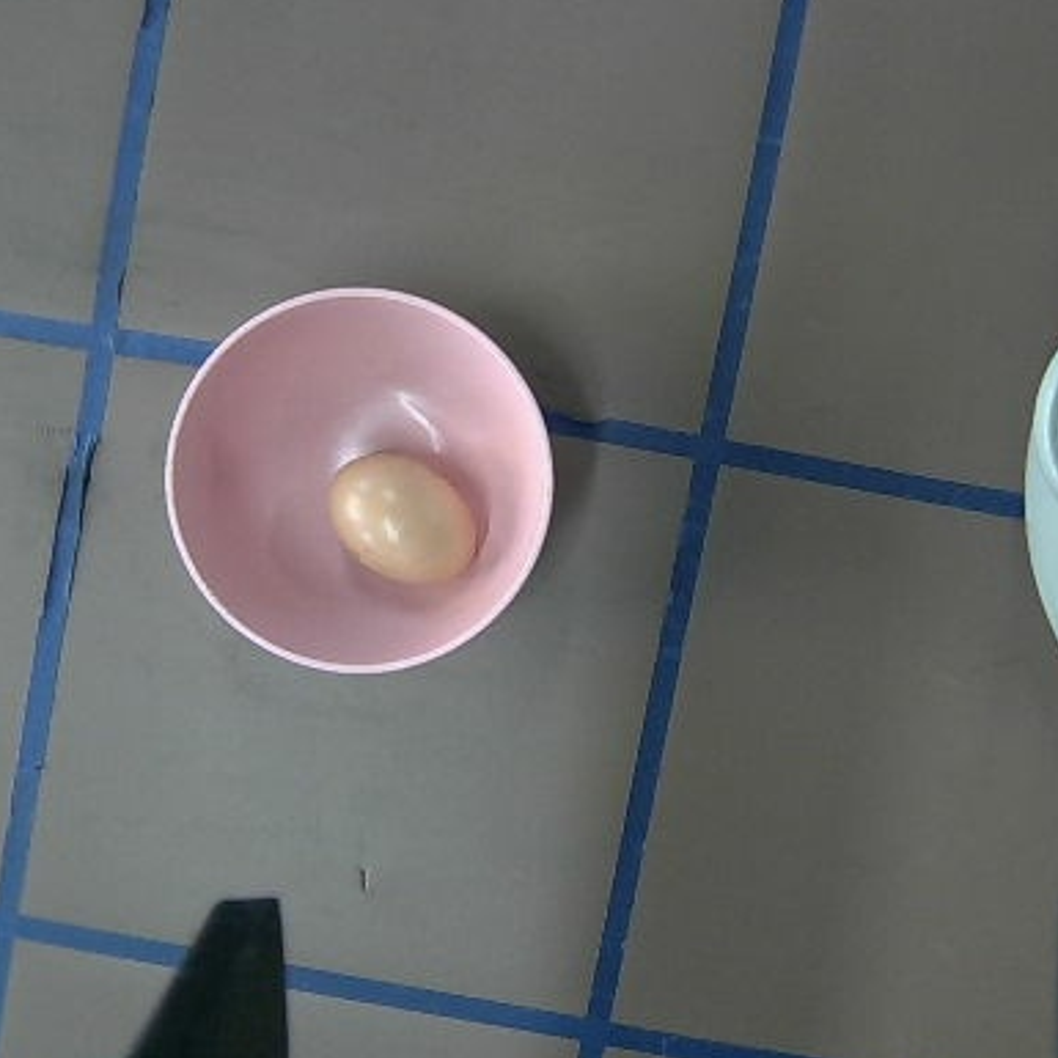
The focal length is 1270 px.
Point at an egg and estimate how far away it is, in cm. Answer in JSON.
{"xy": [402, 518], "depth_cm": 46.1}
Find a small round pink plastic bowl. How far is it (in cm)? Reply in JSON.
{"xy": [342, 375], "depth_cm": 48.1}
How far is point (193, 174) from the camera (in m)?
0.492
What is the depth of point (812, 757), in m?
0.503
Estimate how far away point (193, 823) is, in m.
0.506
